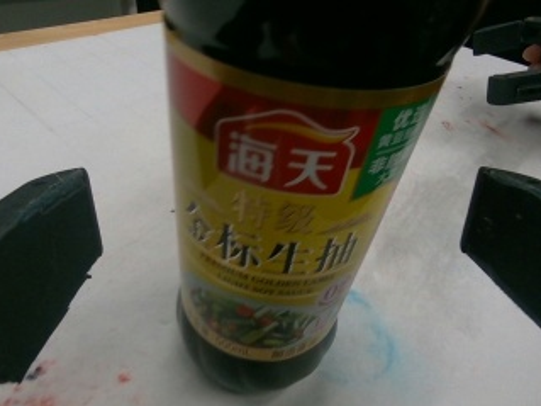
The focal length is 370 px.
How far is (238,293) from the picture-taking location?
0.124 meters

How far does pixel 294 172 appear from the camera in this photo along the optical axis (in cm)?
9.4

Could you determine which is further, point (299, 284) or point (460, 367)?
point (460, 367)

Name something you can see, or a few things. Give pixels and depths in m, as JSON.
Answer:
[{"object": "bottle", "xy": [285, 196], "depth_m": 0.098}]

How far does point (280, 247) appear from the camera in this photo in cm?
10.9

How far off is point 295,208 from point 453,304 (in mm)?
161

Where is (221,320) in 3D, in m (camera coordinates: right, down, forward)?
(-0.018, 0.043, 0.135)

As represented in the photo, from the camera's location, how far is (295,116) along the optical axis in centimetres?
8.4

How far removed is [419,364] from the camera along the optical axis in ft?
0.607

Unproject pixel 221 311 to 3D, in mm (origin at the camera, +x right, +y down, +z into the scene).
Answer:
(-18, 39, 132)

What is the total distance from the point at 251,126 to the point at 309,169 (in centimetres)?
1.8

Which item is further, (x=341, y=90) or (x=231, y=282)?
(x=231, y=282)

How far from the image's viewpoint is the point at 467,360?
19.0 centimetres

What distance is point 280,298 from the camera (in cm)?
12.3

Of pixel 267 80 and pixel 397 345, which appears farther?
pixel 397 345

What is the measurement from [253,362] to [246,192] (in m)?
0.079

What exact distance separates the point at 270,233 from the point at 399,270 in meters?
0.147

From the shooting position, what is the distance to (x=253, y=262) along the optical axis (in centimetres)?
11.4
